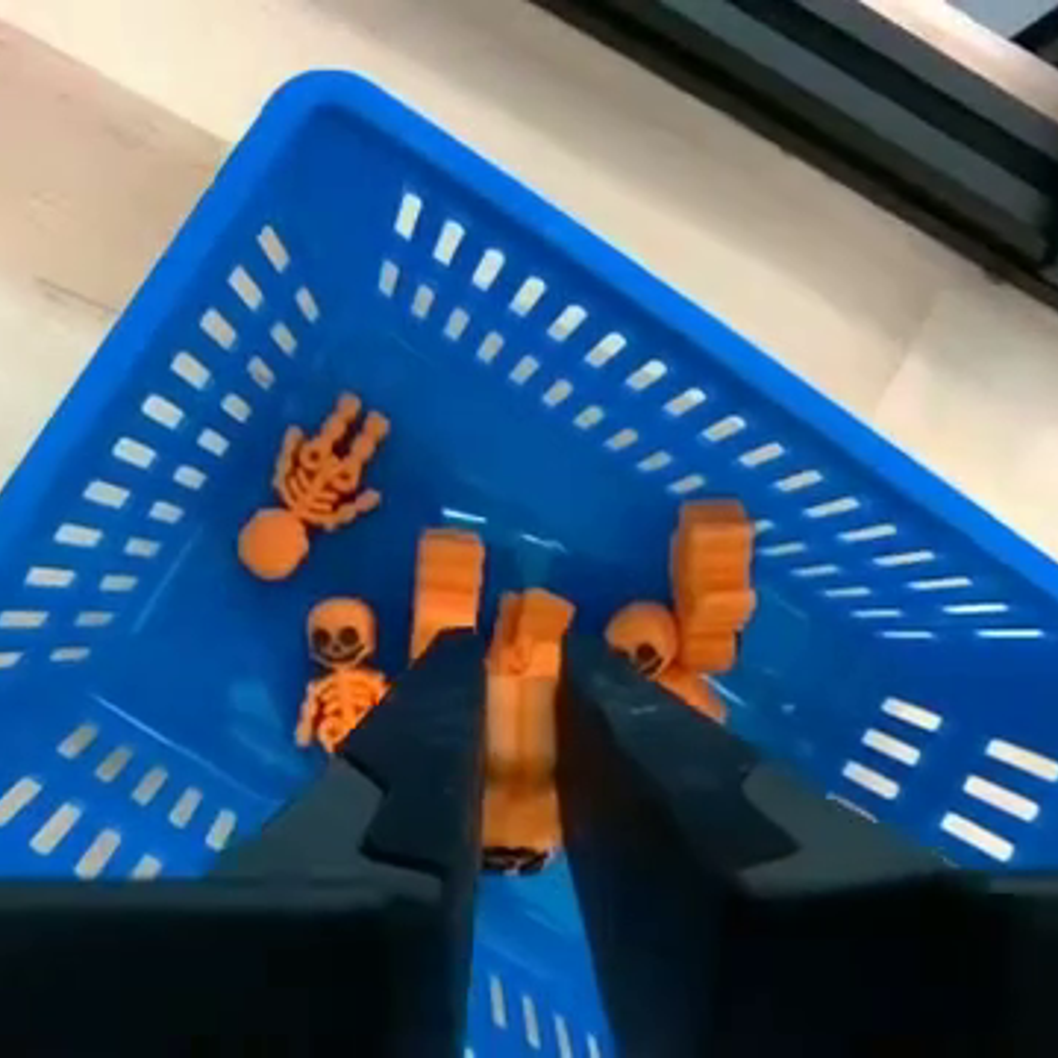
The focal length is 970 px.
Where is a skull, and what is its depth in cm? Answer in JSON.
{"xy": [642, 630], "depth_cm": 17.2}
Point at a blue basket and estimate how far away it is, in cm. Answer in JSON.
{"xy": [60, 745], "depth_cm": 15.7}
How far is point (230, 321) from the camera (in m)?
0.14
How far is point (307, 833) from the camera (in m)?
0.06
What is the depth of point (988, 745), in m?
0.16
